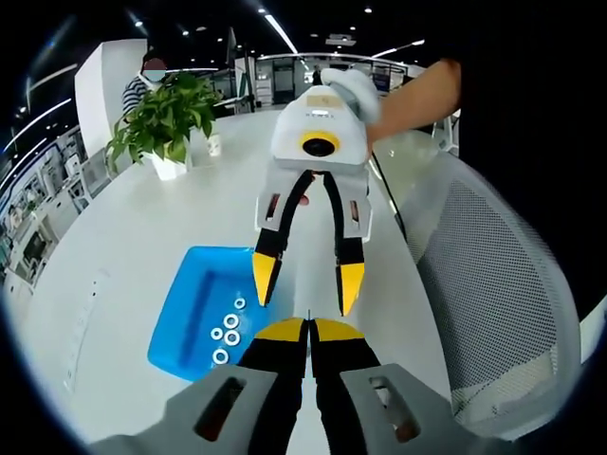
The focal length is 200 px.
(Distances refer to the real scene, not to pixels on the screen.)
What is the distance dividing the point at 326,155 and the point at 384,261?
8.16 inches

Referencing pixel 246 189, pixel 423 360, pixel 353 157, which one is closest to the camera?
pixel 353 157

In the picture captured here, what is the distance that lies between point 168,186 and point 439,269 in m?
0.71

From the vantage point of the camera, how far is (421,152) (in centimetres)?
291.5

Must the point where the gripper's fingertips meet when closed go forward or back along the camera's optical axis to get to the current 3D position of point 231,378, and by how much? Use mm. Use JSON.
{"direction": "back", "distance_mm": 67}

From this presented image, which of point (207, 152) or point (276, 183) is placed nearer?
point (276, 183)

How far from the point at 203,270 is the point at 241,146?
612mm

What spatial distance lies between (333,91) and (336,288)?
0.23 metres

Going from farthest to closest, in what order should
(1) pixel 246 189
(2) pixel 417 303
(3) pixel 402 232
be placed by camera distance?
(1) pixel 246 189 > (3) pixel 402 232 > (2) pixel 417 303

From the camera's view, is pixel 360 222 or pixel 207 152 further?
pixel 207 152

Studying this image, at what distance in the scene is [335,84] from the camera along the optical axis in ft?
0.41

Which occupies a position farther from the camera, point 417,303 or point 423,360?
point 417,303

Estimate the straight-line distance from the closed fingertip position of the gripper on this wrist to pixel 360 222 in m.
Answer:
0.09

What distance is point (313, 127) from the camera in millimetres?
118

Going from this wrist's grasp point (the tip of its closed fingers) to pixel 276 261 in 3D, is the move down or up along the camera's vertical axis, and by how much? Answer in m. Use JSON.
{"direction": "up", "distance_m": 0.031}

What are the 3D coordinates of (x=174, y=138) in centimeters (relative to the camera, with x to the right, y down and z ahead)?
(-36.8, -24.7, 42.2)

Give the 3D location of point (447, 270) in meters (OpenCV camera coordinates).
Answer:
(0.210, 0.064, 0.244)

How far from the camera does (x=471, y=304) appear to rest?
0.598ft

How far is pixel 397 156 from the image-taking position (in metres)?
2.64

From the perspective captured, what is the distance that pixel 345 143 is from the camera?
0.420ft

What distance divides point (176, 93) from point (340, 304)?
0.66 meters

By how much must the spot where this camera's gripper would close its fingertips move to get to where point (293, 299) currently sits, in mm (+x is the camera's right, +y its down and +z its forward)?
(-21, 32, 129)

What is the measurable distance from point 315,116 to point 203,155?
2.401 feet

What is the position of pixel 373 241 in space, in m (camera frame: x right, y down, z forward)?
(0.108, 0.021, 0.319)

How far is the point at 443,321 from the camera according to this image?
0.715 feet

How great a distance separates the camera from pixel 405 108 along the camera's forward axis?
8.71 inches

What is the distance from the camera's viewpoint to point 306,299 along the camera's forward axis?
0.24 meters
